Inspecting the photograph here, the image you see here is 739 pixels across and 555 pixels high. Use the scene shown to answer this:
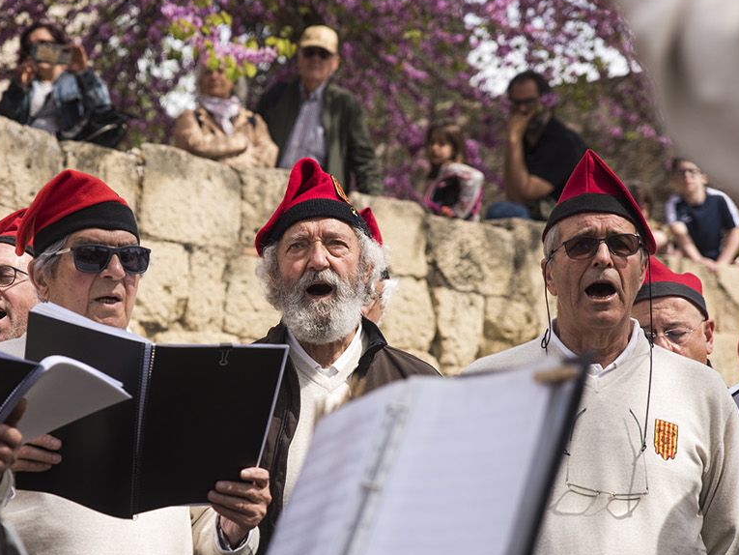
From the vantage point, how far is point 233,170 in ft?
30.1

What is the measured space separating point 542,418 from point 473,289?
8.24m

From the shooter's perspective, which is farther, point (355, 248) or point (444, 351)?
point (444, 351)

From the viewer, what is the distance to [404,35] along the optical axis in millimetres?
12875

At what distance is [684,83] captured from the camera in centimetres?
187

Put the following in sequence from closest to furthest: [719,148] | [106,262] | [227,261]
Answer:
[719,148]
[106,262]
[227,261]

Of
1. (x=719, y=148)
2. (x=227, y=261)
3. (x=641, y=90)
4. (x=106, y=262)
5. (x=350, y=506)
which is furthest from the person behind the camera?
(x=641, y=90)

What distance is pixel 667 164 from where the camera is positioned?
51.1 ft

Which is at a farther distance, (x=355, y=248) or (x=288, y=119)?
(x=288, y=119)

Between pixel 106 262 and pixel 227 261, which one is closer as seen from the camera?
pixel 106 262

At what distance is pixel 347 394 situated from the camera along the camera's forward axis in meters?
4.82

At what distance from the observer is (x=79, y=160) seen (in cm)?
843

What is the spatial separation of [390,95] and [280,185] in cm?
446

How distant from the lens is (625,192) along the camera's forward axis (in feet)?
15.6

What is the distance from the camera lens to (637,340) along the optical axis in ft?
15.2

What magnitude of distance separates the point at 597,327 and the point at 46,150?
4.49 meters

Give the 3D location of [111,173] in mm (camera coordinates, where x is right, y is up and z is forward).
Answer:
(-1401, 566, 8556)

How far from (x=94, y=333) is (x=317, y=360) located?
4.47 ft

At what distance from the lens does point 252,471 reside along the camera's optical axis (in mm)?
3861

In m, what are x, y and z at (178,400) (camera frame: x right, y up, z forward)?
(-0.46, -0.30, 3.77)

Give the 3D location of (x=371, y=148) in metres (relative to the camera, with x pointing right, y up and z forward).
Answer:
(0.01, 0.83, 10.28)

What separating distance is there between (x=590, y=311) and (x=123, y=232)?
1.40 m

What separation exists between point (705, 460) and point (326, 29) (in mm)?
6217
